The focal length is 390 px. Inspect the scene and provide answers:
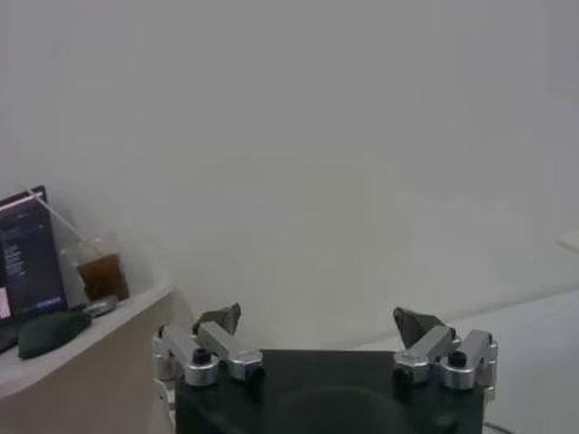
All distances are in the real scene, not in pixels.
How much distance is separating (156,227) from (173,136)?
173 mm

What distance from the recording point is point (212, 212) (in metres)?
0.72

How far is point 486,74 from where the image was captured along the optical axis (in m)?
0.60

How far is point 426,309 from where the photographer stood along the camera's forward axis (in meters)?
0.67

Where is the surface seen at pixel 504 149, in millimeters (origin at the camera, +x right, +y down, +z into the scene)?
(345, -109, 608)

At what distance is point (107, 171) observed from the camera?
74.6cm

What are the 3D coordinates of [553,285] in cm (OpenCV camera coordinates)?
(43.9, 11.4, 62.3)

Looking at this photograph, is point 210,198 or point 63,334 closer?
point 63,334

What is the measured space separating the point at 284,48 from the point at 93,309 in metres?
0.53

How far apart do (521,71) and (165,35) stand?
1.960ft

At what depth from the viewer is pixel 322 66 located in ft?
2.12

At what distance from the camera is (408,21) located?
2.006ft

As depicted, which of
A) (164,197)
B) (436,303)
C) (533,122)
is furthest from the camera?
(164,197)

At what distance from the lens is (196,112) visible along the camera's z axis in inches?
27.46

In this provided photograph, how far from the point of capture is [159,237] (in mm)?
743

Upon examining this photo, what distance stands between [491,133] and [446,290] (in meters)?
0.27

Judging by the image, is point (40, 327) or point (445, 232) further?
point (445, 232)

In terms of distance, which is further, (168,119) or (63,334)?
(168,119)

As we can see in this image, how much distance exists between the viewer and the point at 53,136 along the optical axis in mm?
758

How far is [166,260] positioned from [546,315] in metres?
0.65

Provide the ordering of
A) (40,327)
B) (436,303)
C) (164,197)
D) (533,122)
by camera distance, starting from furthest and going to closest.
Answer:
(164,197)
(436,303)
(533,122)
(40,327)

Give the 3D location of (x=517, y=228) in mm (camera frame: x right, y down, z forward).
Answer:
(375, 18, 621)

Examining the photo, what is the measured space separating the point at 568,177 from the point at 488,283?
0.21 meters
